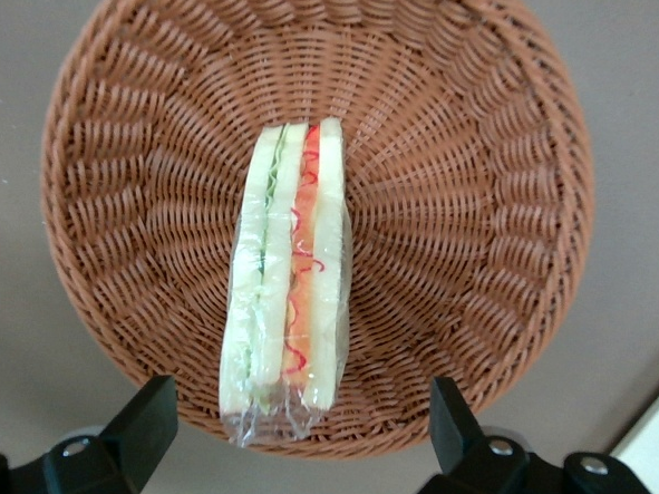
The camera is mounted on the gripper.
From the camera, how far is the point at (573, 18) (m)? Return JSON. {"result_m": 0.239}
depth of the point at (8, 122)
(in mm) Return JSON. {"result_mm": 287}
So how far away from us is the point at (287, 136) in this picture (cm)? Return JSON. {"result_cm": 23.4}
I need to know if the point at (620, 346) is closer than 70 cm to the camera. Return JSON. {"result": true}
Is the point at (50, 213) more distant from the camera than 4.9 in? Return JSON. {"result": true}
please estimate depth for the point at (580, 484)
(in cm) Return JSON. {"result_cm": 8.9}
